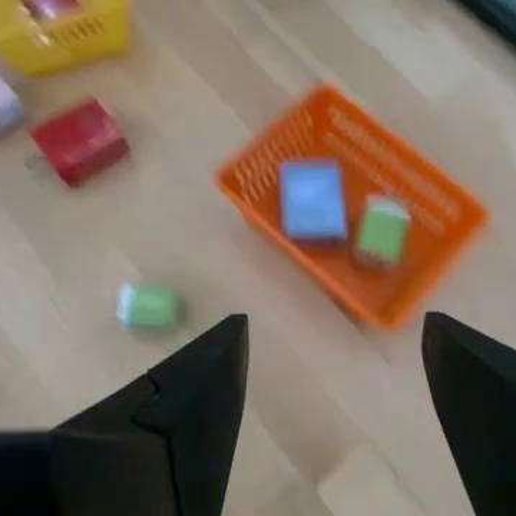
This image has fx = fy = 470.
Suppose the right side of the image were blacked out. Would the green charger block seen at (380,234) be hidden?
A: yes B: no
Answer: A
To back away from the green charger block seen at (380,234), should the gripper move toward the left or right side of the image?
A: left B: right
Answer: A
